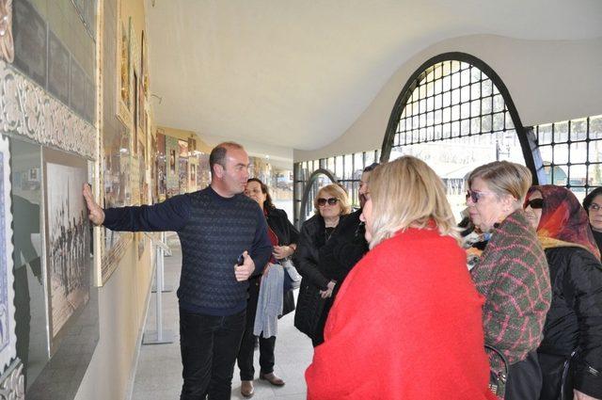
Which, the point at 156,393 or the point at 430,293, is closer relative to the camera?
the point at 430,293

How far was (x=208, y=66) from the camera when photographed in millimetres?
8844

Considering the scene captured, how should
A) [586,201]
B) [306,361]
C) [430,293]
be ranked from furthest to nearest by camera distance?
[306,361] > [586,201] > [430,293]

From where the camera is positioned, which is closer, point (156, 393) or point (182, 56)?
point (156, 393)

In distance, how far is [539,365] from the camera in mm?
1738

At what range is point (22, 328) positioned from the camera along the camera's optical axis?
2.32 ft

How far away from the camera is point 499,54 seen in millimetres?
5633

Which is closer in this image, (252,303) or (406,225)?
(406,225)

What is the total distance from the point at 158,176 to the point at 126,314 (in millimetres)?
8529

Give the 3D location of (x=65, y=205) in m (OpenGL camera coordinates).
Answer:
(-0.57, -0.01, -1.06)

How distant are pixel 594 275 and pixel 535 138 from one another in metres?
4.12

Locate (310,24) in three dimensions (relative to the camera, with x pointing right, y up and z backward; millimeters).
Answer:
(148, 2621, -6555)

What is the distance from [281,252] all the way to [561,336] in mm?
2123

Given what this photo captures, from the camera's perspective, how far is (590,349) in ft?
5.78

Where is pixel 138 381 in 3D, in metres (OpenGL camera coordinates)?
(-1.35, -1.51, -3.63)

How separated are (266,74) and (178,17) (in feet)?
7.29

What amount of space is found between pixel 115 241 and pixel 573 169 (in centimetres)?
491

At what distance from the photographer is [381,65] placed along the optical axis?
7801 millimetres

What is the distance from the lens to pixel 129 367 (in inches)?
129

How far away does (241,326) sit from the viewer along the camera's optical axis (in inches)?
96.9

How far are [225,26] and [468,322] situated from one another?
269 inches

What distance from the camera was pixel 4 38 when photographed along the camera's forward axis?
63 centimetres

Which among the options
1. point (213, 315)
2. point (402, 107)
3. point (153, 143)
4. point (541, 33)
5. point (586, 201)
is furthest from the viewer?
point (153, 143)
